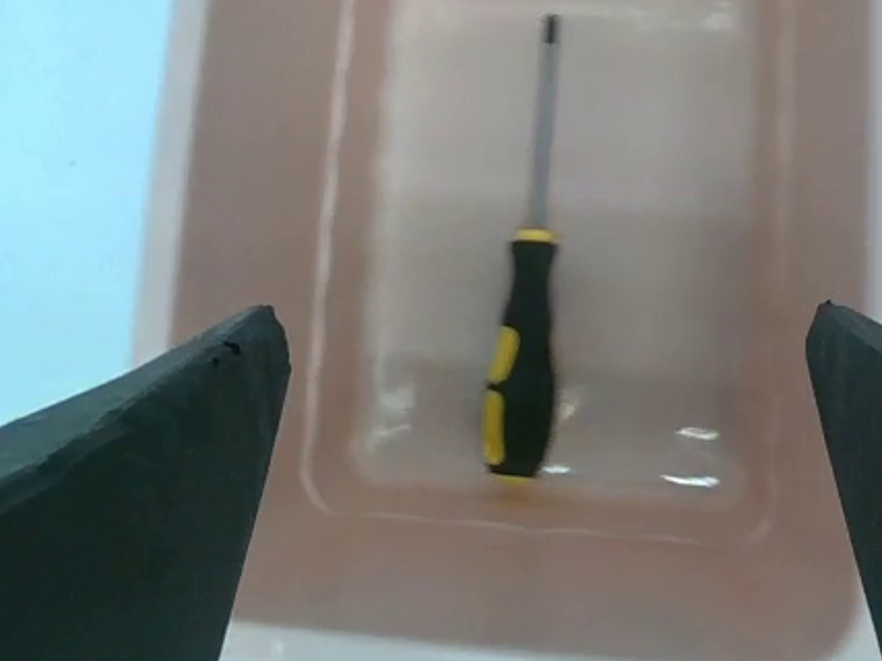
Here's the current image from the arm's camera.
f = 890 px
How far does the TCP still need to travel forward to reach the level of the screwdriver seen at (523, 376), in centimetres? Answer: 10.8
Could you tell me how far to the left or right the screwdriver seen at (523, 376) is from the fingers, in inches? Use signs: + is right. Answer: -0.5
